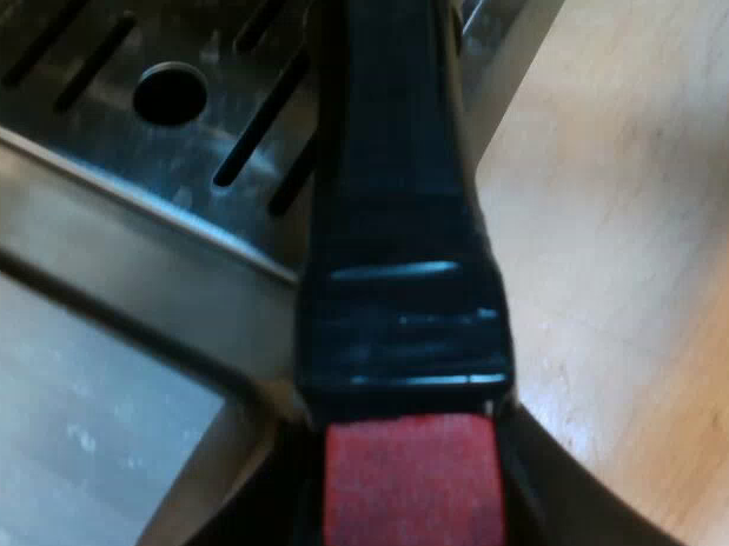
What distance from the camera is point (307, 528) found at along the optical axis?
0.292 feet

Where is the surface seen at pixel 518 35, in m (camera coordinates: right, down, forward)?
(0.044, -0.067, 0.204)

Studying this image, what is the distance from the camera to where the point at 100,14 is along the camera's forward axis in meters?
0.20

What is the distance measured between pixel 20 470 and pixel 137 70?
10.2cm

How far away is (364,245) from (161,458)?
0.09 metres

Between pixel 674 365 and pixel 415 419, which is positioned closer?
pixel 415 419

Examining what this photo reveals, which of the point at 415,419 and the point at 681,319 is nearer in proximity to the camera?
the point at 415,419

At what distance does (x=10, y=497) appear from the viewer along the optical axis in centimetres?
15.5

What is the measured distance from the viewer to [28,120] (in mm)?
183

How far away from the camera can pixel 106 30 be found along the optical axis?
194 millimetres

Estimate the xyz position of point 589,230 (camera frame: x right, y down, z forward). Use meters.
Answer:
(0.073, -0.014, 0.232)

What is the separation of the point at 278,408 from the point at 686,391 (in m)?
0.12

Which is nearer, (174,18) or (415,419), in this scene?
(415,419)

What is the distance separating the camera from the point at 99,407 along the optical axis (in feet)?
0.53

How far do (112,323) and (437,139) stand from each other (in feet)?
0.35

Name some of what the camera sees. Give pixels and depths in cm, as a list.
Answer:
- slotted tray (169, 95): 18.8 cm

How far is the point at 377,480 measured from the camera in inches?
3.14

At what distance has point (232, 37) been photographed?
7.60 inches
